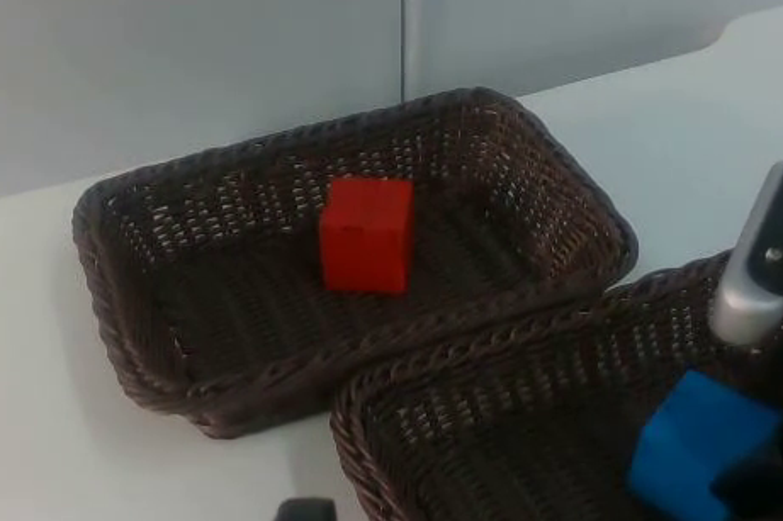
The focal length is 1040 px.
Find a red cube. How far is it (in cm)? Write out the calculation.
Pixel: (366, 224)
Opposite edges: (366, 179), (366, 291)
Size in pixels = 291 - 179 = 112 px
Actual size: about 6.5 cm
Depth = focal length * actual size / size in pixels = 1040 * 6.5 / 112 = 60.4 cm
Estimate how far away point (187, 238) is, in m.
0.636
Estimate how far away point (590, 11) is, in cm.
79.1
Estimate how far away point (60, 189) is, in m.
0.716
